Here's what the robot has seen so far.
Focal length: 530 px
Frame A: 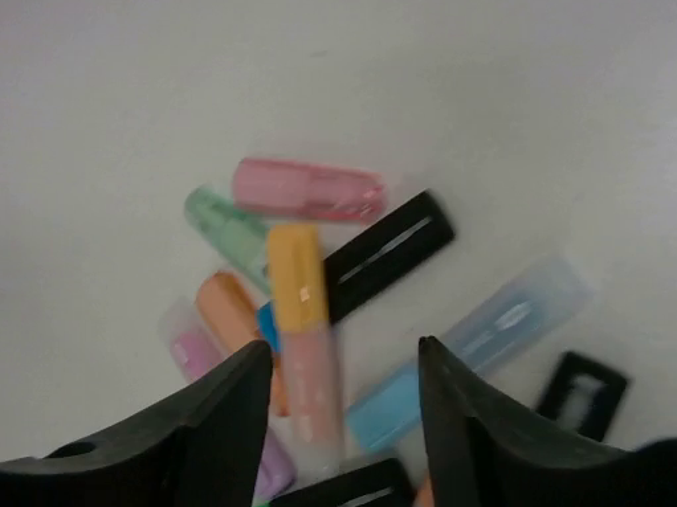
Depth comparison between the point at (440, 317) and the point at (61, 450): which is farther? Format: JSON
{"result": "point at (440, 317)"}
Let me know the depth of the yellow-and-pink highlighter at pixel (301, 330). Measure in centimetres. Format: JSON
{"result_cm": 22.3}
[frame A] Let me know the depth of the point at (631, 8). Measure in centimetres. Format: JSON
{"result_cm": 18.7}
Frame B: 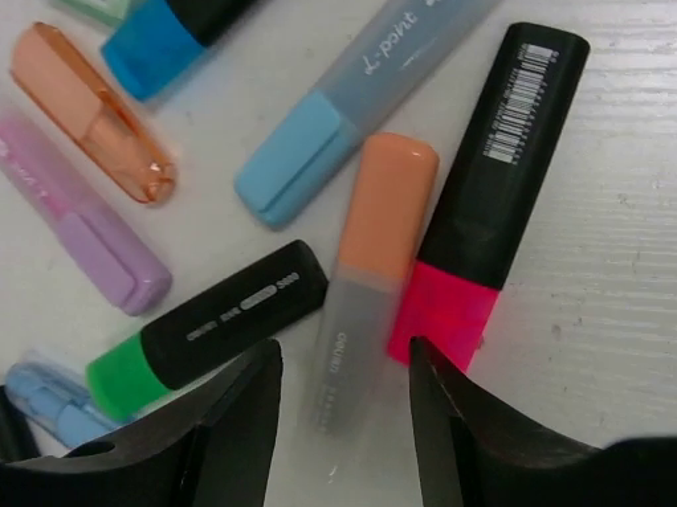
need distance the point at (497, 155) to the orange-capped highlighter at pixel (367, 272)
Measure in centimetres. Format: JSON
{"result_cm": 5.1}
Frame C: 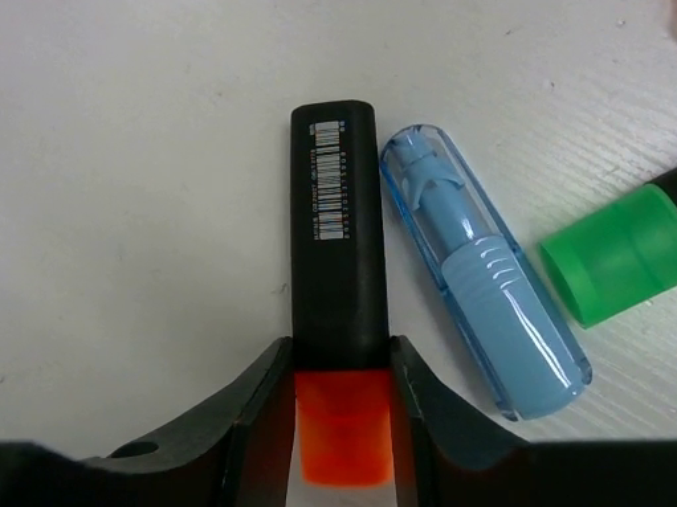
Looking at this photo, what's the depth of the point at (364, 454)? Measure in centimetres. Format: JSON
{"result_cm": 13.8}
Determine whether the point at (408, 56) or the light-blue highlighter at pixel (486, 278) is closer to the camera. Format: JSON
{"result": "light-blue highlighter at pixel (486, 278)"}
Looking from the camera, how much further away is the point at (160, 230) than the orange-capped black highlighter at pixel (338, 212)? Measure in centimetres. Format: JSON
{"result_cm": 2.5}
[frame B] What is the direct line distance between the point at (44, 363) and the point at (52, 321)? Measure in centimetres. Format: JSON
{"result_cm": 2.0}
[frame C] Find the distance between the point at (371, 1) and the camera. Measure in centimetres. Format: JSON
{"result_cm": 15.8}
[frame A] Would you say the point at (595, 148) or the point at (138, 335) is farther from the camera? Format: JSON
{"result": "point at (138, 335)"}
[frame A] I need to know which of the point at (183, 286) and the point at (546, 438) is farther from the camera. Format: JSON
{"result": "point at (183, 286)"}
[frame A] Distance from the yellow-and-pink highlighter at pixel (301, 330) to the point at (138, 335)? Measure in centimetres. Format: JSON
{"result_cm": 15.0}
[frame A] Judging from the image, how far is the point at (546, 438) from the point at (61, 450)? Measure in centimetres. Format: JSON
{"result_cm": 7.0}
